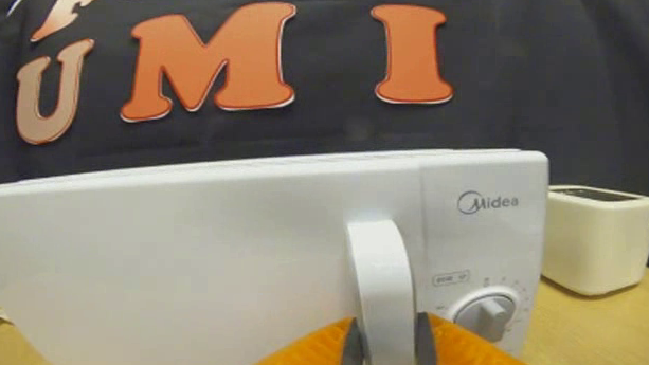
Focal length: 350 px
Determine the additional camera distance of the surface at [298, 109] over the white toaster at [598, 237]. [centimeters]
39.8 cm
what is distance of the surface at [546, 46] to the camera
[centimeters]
64.6 cm
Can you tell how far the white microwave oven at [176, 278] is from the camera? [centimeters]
13.7 cm
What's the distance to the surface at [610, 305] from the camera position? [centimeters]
26.1 cm
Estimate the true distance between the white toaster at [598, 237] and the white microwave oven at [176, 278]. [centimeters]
38.0 cm
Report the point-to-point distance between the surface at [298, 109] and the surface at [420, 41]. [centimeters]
31.7 cm
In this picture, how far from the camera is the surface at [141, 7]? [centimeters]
61.4 cm
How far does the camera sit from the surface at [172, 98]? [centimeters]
64.2 cm
